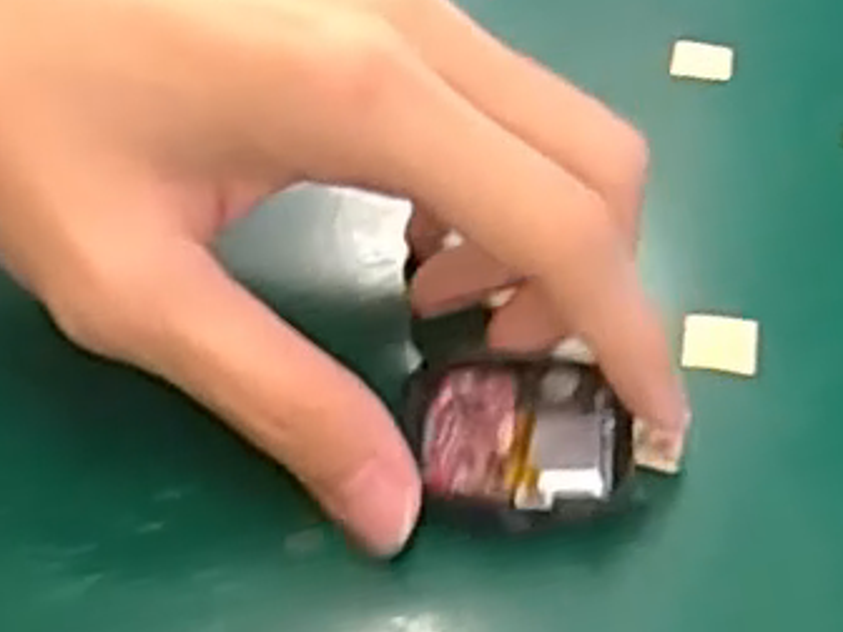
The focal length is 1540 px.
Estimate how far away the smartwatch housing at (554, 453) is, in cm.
29.9
